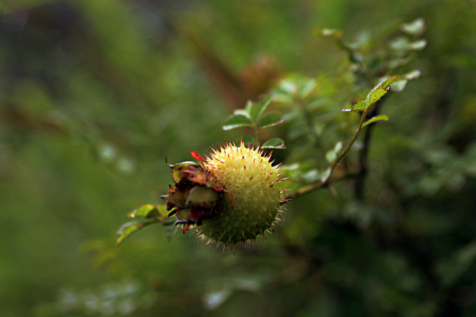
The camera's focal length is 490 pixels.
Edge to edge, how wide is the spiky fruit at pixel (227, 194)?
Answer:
Approx. 3.2 cm.
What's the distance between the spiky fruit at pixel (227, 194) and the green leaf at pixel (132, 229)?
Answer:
Approx. 4.1 cm.
